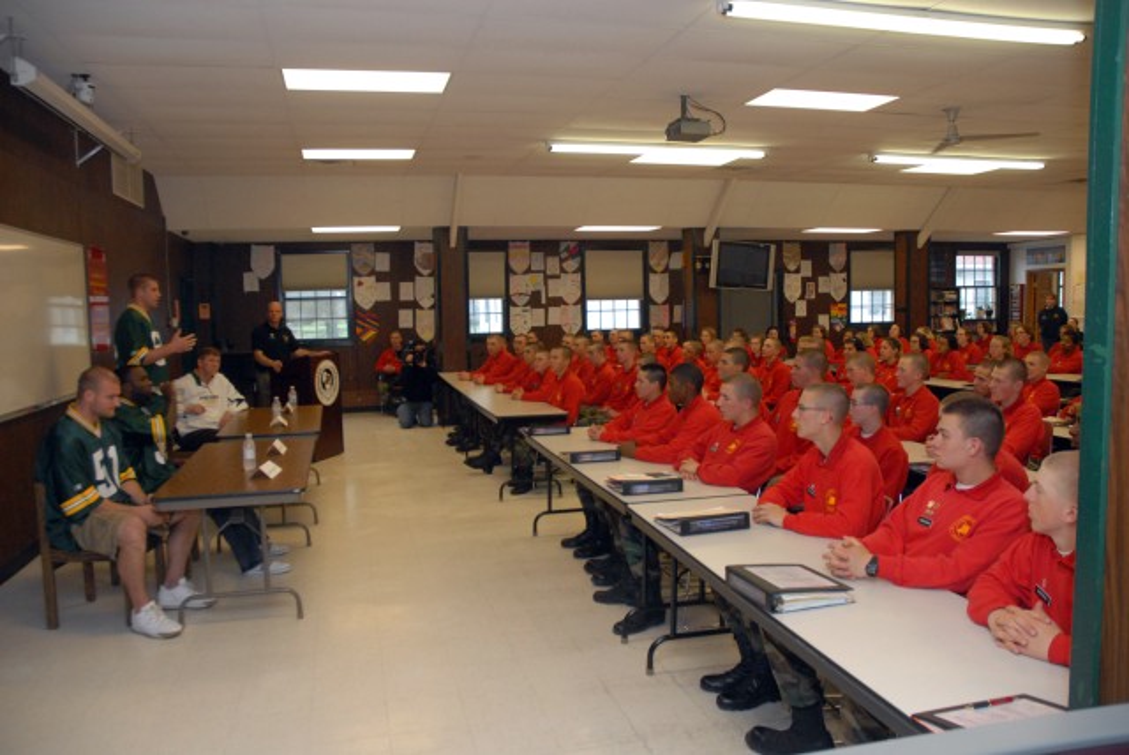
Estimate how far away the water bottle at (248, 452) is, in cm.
459.0
